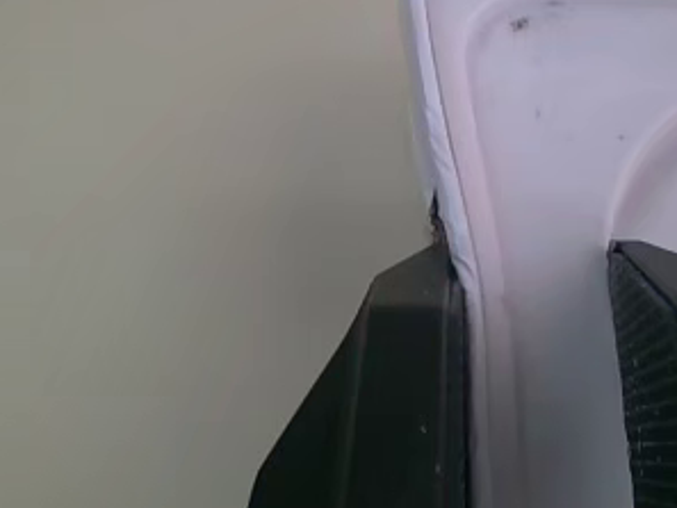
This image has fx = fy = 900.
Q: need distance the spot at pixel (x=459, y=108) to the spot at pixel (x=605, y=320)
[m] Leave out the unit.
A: 0.029
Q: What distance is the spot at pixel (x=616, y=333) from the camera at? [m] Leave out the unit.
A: 0.086
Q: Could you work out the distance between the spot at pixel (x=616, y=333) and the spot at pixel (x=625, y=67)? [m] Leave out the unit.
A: 0.037
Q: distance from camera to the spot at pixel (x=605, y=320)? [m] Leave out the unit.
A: 0.096
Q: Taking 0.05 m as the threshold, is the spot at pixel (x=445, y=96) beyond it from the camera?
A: yes
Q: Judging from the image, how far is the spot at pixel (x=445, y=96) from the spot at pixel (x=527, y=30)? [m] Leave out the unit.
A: 0.015
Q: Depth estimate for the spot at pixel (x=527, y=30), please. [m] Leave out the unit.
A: 0.106
